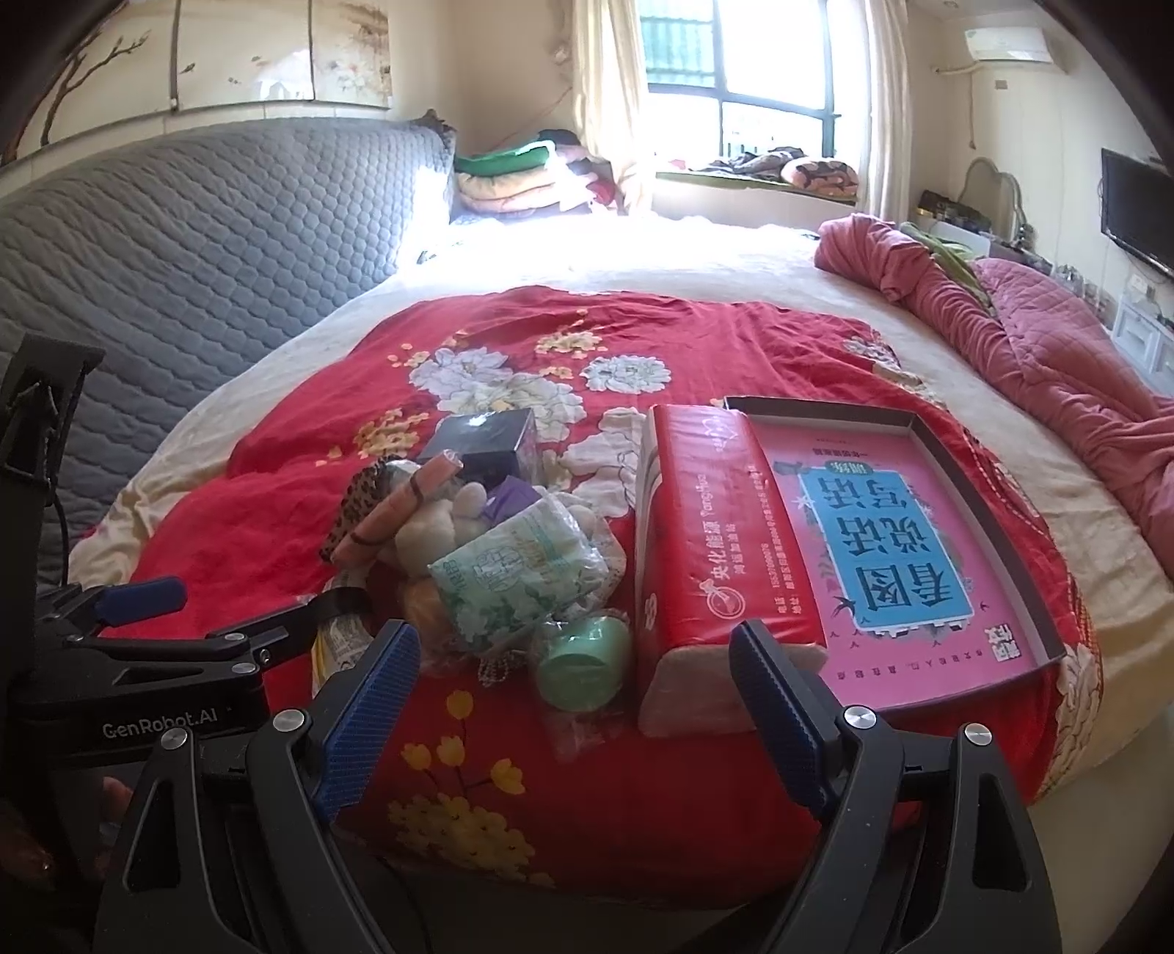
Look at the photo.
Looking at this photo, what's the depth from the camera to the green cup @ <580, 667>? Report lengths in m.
0.199 m
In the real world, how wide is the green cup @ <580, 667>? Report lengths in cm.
4.4 cm
